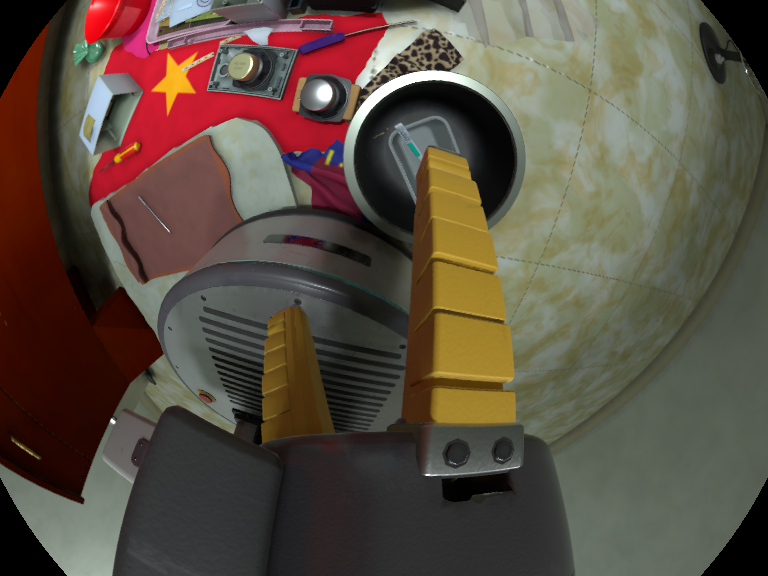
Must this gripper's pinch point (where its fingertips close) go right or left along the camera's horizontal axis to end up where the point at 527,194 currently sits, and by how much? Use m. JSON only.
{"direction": "right", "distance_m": 0.267}

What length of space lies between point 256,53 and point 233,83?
0.07 m

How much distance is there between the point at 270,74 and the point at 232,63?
70mm

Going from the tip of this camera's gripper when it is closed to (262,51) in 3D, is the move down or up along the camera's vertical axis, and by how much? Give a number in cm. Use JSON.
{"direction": "up", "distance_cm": 38.4}

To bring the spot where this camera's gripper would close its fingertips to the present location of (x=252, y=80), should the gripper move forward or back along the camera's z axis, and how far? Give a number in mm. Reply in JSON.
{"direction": "forward", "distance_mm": 136}

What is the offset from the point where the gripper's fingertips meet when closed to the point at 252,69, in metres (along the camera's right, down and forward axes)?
(-0.204, -0.328, 0.111)

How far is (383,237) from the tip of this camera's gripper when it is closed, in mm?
264

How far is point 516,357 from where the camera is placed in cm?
70.2

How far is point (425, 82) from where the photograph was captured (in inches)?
8.85

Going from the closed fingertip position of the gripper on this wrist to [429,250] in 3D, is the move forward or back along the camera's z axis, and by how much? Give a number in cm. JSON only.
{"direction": "back", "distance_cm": 8.3}

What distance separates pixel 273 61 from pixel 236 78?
6.9 centimetres

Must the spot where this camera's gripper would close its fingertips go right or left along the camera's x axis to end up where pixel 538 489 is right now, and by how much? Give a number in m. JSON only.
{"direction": "right", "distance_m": 0.020}

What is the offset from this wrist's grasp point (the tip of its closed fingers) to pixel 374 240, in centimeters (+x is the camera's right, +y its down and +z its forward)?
(-2.1, -7.1, 23.3)

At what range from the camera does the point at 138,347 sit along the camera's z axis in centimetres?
63.2

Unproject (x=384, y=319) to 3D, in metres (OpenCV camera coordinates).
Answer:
(0.001, 0.034, 0.274)

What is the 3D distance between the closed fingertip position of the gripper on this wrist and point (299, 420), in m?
0.09

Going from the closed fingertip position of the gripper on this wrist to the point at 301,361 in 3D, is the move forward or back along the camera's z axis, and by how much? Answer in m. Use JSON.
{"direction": "back", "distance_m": 0.034}

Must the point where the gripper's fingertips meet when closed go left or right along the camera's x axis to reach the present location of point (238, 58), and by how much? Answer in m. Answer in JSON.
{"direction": "left", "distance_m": 0.226}

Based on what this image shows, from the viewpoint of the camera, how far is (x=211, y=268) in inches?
9.79

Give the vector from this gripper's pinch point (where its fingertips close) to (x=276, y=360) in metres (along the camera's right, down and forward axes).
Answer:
(-0.057, 0.033, -0.031)
